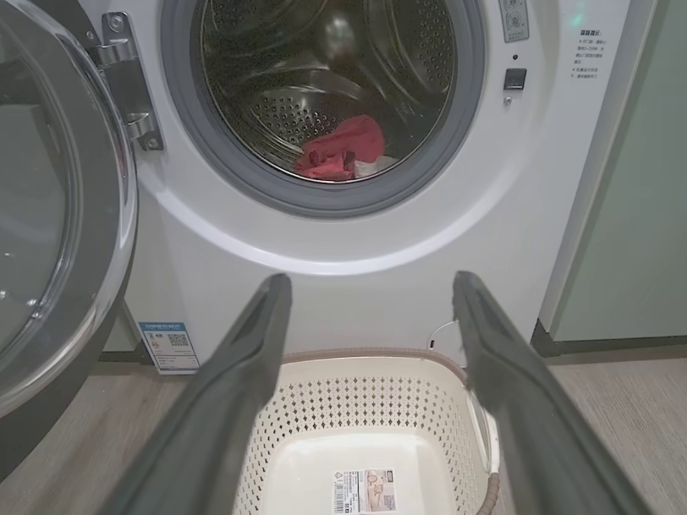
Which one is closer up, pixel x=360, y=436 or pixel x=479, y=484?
Pixel x=479, y=484.
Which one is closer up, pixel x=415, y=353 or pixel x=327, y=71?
Pixel x=415, y=353.
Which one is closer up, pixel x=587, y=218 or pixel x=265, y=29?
Pixel x=587, y=218.
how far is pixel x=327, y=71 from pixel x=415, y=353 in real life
They're about 560 millimetres apart.
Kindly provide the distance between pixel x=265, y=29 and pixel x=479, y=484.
Best guess: 773 millimetres.
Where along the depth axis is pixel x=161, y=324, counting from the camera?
Maybe 657 millimetres.
